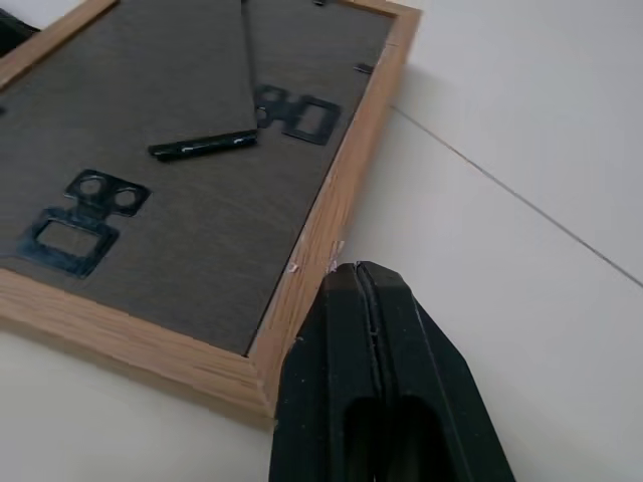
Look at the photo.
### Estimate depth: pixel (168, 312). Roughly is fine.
3 inches.

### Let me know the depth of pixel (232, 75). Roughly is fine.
5 inches.

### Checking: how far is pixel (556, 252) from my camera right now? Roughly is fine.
6 inches.

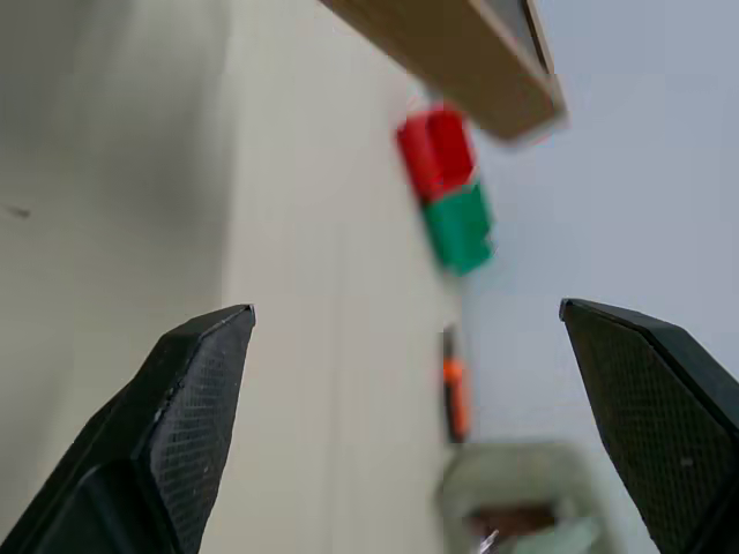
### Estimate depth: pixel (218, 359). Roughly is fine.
3 inches.

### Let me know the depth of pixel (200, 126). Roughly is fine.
9 inches.

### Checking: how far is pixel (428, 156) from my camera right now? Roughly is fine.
22 inches.

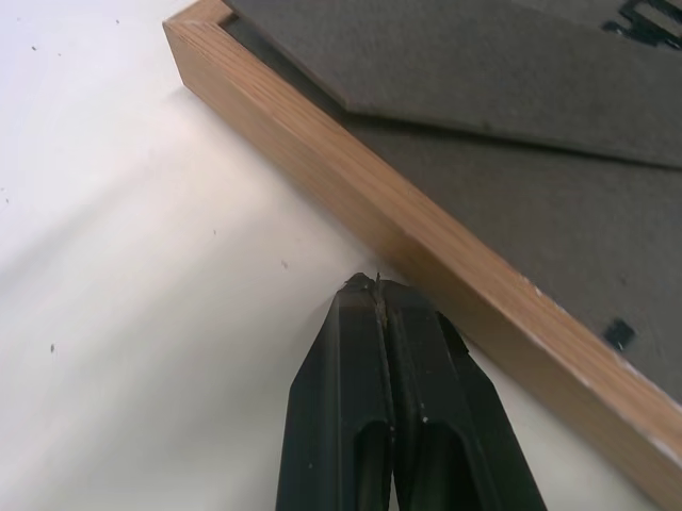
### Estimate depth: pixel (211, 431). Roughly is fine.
3 inches.

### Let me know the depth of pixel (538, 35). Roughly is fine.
4 inches.

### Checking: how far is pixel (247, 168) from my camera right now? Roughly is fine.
4 inches.

